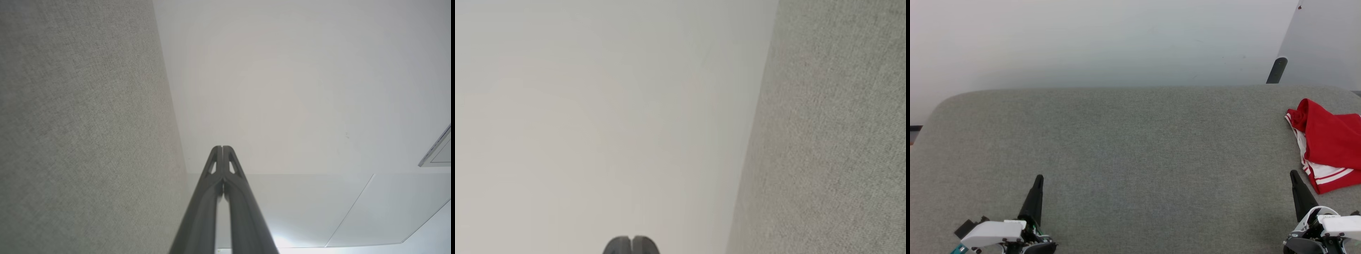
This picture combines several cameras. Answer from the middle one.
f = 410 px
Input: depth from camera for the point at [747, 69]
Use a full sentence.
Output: Seen from the camera, the point at [747, 69] lies at a depth of 24 in.
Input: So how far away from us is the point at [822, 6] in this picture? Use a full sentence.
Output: The camera is separated from the point at [822, 6] by 11 in.
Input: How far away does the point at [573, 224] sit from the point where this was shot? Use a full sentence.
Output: Looking through the camera, the point at [573, 224] is about 25 in away.
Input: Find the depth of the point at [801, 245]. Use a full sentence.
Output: The camera's distance to the point at [801, 245] comes out to 11 in.
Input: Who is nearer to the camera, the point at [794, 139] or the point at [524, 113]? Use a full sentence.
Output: The nearer to the camera, of the point at [794, 139] and the point at [524, 113], is the point at [794, 139].
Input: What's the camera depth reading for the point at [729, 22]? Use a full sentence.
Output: Seen from the camera, the point at [729, 22] lies at a depth of 23 in.
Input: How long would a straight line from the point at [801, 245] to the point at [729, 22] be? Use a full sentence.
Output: Between the point at [801, 245] and the point at [729, 22], the distance is 15 in.
